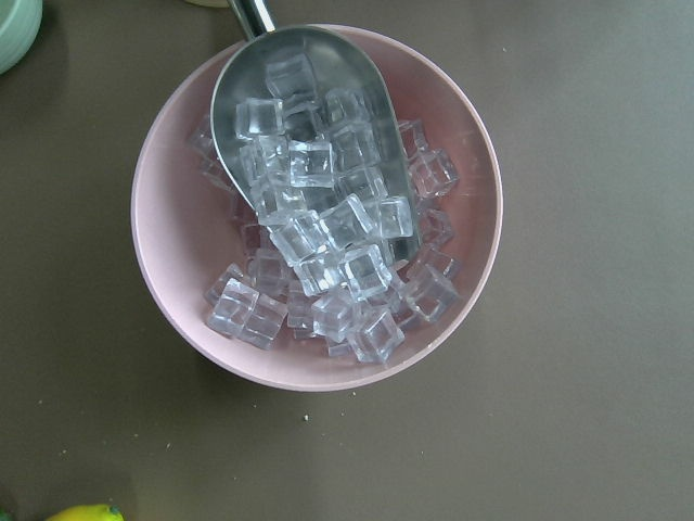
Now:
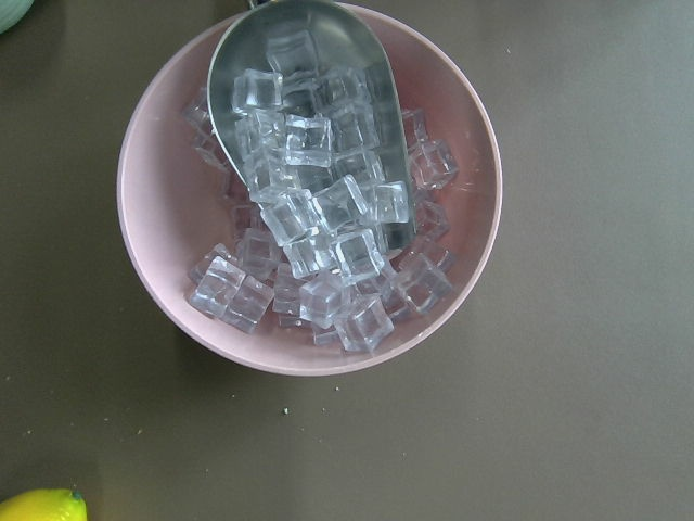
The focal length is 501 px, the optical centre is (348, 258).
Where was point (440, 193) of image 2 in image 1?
[443, 200]
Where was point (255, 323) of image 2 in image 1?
[271, 340]
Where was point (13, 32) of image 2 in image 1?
[18, 65]
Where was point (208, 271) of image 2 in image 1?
[223, 294]
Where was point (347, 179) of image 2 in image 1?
[351, 200]
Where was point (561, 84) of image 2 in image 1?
[558, 79]
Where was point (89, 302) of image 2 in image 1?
[111, 324]
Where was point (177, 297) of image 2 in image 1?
[195, 321]
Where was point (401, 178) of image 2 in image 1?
[403, 192]
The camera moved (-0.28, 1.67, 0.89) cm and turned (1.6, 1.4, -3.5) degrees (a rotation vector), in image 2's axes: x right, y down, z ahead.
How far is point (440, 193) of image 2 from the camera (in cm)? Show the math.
Same point in image 1: (443, 200)
Lens distortion: small
Corrected for the turn = (443, 200) rotated by (-1.6, -1.4, 3.5) degrees = (433, 220)
Shift in y = 220 − 193 = 27 px
Pixels from centre = 220 − 258 = -38 px
Depth = (focal length × move down − pixels from centre × move ahead) ÷ shift = (501 × 1.67 − (-38) × 0.89) ÷ 27 = (836.67 − (-33.82)) ÷ 27 = 870.49 ÷ 27 = 32.2 cm
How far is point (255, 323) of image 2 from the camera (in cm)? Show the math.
Same point in image 1: (271, 340)
Lens distortion: small
Corrected for the turn = (271, 340) rotated by (-1.6, -1.4, 3.5) degrees = (253, 350)
Shift in y = 350 − 323 = 27 px
Pixels from centre = 350 − 258 = 92 px
Depth = (focal length × move down − pixels from centre × move ahead) ÷ shift = (501 × 1.67 − 92 × 0.89) ÷ 27 = (836.67 − 81.88) ÷ 27 = 754.79 ÷ 27 = 28.0 cm
